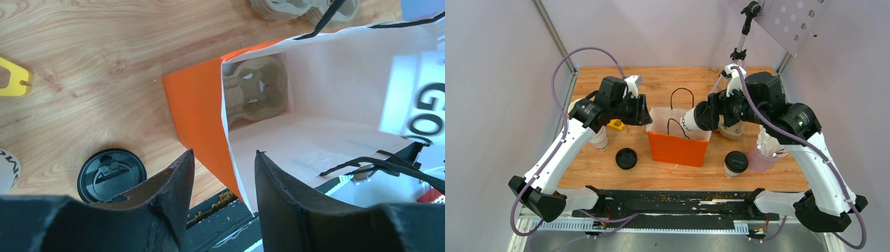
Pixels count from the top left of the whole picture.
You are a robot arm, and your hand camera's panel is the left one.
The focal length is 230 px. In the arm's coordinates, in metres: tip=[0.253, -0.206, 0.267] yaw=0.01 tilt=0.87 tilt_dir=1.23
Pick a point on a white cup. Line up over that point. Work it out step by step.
White cup: at (414, 79)
Spot straight below the gripper: (166, 124)
Error right in the image ≈ 0.207 m
Error up in the image ≈ 0.064 m
Image right, in the arm's axes = (cos(yaw), sin(yaw)) = (cos(0.01), sin(0.01)) = (1.000, 0.010)
Image up, in the arm's axes = (-sin(yaw), cos(yaw)) = (-0.010, 1.000)
Move = error right · image right + error up · image up = 0.207 · (1.000, 0.010) + 0.064 · (-0.010, 1.000) = (0.206, 0.066) m
New position = tip + move = (0.253, -0.206) + (0.206, 0.066) = (0.459, -0.140) m
Length of the move = √(0.206² + 0.066²) = 0.216 m
Lined up before the move (within 0.02 m)? 0.216 ≥ 0.02, so no
